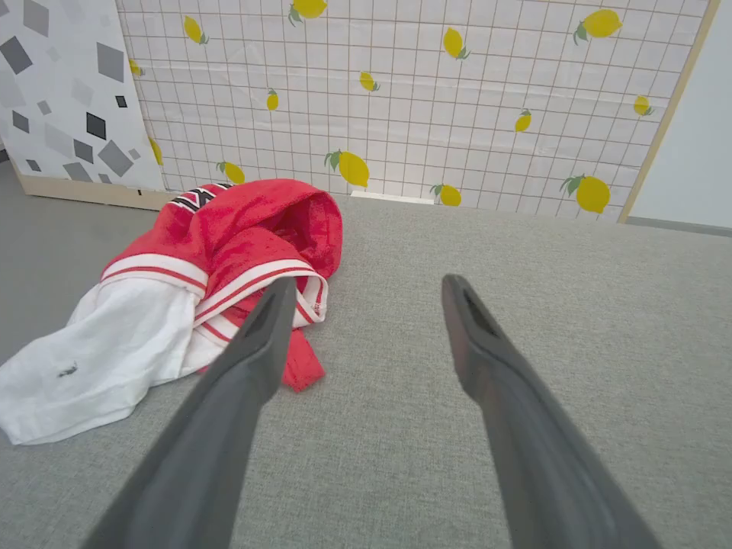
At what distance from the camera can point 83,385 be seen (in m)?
0.20

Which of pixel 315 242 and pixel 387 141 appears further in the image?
pixel 387 141

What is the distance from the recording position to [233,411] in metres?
0.07

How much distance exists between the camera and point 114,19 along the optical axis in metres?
0.77

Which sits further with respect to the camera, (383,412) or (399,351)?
(399,351)

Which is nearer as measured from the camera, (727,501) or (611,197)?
(727,501)

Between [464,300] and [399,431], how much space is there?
13.4 cm

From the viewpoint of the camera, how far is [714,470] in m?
0.20

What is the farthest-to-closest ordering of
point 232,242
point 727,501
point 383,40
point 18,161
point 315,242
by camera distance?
point 18,161 → point 383,40 → point 315,242 → point 232,242 → point 727,501

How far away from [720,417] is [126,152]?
47.65 inches

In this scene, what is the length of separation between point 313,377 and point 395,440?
0.195ft

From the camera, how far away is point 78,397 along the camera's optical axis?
0.652 ft

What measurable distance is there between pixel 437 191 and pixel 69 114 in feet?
3.21

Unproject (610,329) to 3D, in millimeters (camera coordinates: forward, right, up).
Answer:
(272, 174, -39)

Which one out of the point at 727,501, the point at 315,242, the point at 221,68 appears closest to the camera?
the point at 727,501

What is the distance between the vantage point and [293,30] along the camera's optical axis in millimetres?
741

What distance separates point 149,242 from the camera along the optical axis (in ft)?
0.76

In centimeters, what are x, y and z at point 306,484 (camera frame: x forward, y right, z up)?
(18.7, -3.0, -10.4)

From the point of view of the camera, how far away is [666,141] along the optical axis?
2.969ft

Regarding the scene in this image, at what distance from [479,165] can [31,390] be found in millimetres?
846

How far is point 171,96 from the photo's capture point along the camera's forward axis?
33.89 inches

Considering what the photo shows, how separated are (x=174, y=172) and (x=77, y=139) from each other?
0.29 m

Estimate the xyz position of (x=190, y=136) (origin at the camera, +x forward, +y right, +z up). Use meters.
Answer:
(0.916, -0.447, 0.350)
